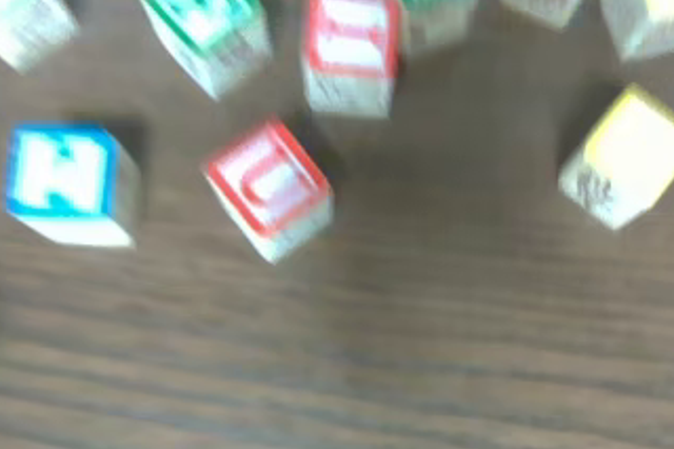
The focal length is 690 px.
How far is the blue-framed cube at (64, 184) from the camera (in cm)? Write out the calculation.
True span ≈ 4.1 cm
Endpoints: (6, 182), (138, 188)
Apparent span = √((138 - 6)² + (188 - 182)²) = 132 px
Distance from the camera = focal length · true span / apparent span = 690 · 4.1 / 132 = 21.4 cm
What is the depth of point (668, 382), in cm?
25.3
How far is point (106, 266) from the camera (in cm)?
24.4
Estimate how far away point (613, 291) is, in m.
0.257
